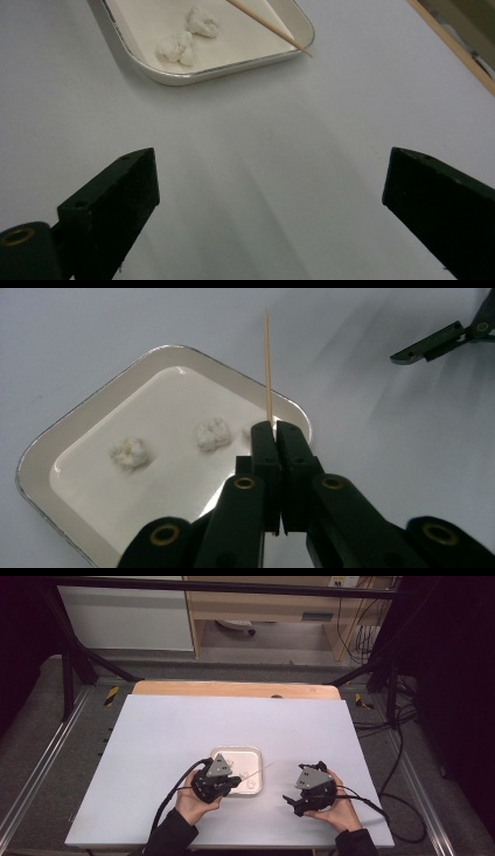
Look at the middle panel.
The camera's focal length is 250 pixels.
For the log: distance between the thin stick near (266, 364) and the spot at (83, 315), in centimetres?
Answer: 20 cm
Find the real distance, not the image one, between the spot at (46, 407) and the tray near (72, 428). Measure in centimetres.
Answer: 5 cm
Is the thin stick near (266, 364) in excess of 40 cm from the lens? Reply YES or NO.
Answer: NO
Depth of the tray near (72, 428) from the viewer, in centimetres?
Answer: 18 cm
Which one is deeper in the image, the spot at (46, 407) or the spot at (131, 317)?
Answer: the spot at (131, 317)
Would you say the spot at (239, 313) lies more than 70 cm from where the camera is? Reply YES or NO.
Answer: NO
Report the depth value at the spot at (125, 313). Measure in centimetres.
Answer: 27 cm
